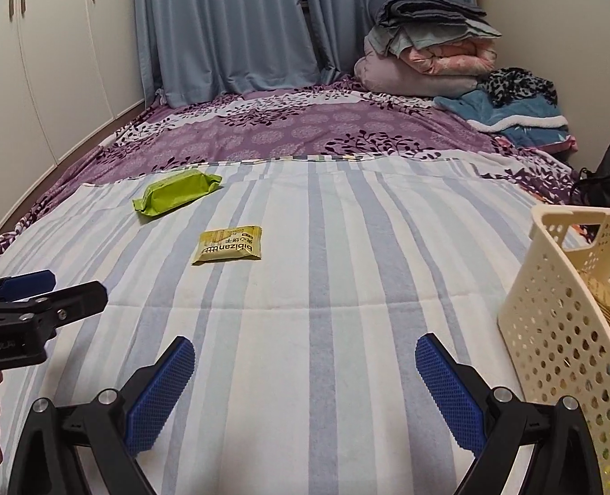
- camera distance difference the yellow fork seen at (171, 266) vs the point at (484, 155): not in frame
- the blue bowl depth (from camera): not visible
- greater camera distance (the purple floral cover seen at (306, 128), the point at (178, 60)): the point at (178, 60)
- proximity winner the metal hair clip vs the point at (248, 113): metal hair clip not visible
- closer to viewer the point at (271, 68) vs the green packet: the green packet
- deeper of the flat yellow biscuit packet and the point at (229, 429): the flat yellow biscuit packet
